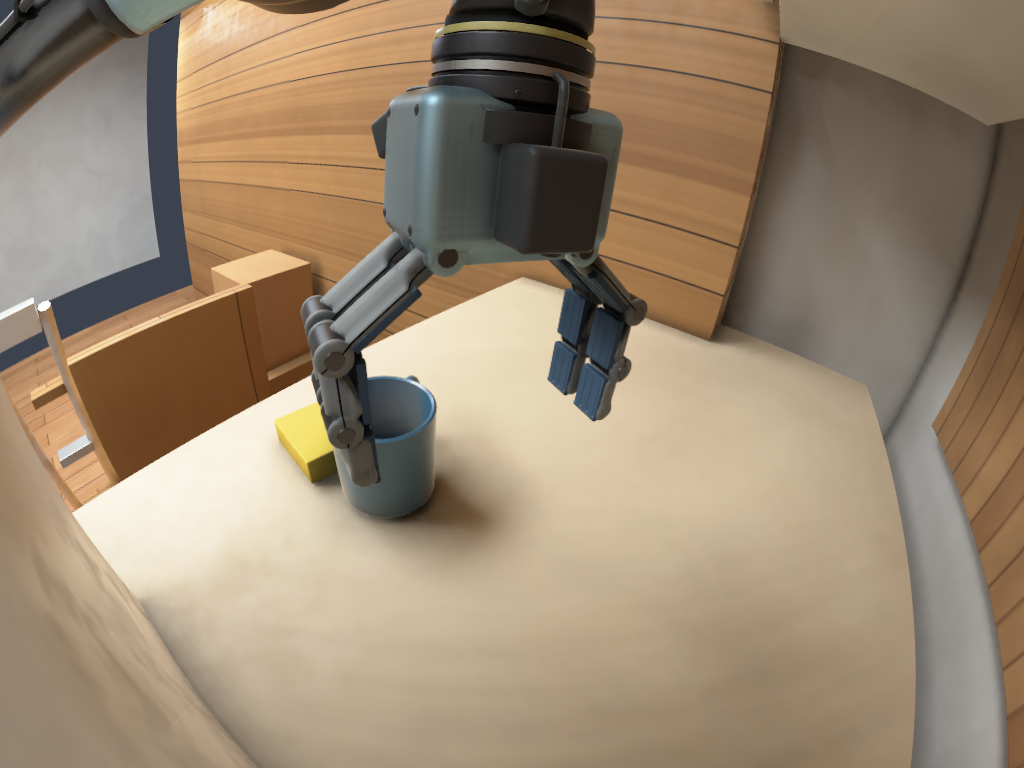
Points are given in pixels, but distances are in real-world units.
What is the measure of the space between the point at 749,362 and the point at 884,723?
60.7 centimetres

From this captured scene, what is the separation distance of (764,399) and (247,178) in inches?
68.90

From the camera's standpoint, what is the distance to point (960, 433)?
17.72 inches

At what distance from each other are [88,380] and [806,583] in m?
1.15

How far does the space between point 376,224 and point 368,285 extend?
1.02m

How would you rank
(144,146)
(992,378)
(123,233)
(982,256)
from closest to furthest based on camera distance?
(992,378)
(982,256)
(144,146)
(123,233)

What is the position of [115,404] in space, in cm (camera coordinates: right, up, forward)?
(-81.3, -4.2, 65.7)

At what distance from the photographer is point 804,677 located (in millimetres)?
245

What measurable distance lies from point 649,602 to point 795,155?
91.0 centimetres

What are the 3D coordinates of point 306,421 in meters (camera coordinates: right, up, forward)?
(-0.204, -0.037, 0.409)

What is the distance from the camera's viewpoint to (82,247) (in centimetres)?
274.9

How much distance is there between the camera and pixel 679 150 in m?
0.63

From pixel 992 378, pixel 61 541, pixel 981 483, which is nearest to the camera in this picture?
pixel 61 541

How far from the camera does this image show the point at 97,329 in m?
2.24

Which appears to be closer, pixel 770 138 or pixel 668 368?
pixel 668 368

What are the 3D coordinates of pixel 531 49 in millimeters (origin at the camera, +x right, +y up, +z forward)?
(6, 108, 116)

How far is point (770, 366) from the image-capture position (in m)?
0.70

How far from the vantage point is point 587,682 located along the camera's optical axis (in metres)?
0.25

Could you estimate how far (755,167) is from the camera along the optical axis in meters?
0.58

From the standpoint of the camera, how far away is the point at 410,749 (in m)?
0.20

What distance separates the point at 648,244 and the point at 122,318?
11.733 feet

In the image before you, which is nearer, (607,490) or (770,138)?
(607,490)
